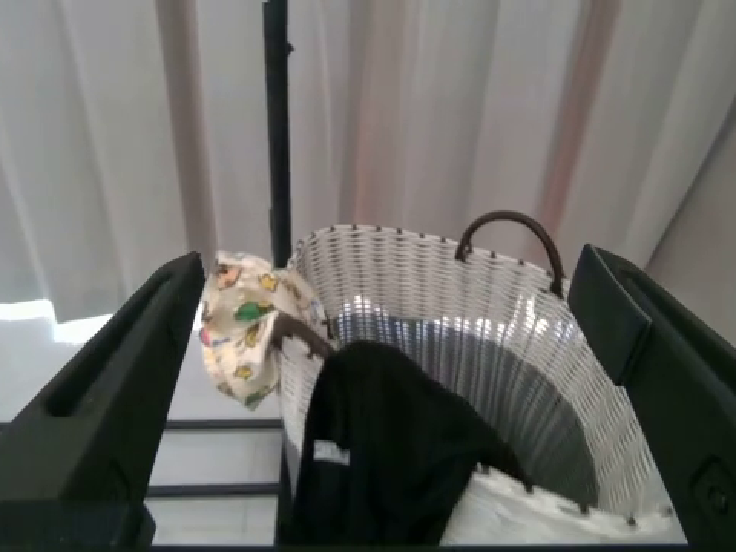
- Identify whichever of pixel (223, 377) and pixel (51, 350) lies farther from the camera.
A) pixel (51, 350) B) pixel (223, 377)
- A) pixel (51, 350)
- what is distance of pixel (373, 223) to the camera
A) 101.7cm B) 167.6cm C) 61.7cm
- A) 101.7cm
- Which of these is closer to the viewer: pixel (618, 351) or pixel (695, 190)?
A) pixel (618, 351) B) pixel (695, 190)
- A) pixel (618, 351)
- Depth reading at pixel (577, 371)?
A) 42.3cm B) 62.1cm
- B) 62.1cm
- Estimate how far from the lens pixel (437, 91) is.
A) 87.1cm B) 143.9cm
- A) 87.1cm
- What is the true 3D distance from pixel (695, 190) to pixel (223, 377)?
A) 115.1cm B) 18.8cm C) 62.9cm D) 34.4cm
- A) 115.1cm
